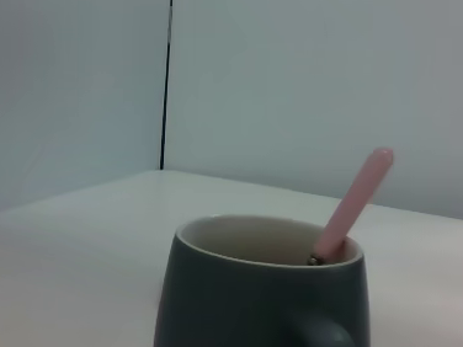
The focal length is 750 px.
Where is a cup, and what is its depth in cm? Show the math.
Pixel: (257, 331)
Opposite edges: (158, 318), (367, 318)
Size in pixels = 367 - 158 = 209 px
Actual size: about 8.5 cm
Depth = focal length * actual size / size in pixels = 750 * 8.5 / 209 = 30.5 cm
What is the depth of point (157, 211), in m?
0.742
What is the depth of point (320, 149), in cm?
86.8
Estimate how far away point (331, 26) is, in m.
0.846
